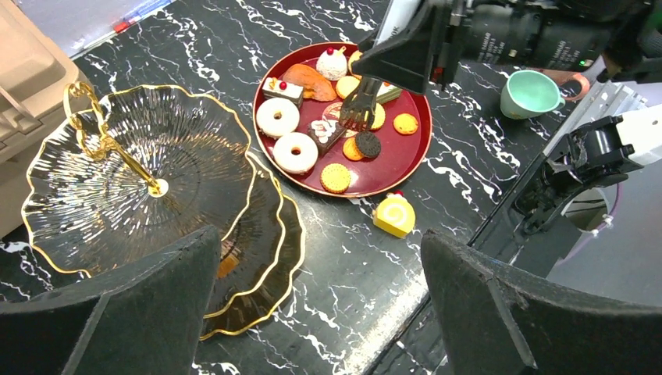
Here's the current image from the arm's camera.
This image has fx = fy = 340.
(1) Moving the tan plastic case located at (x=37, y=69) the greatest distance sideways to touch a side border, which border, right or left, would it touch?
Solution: right
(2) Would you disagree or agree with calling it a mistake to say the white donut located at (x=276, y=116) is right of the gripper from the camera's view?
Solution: agree
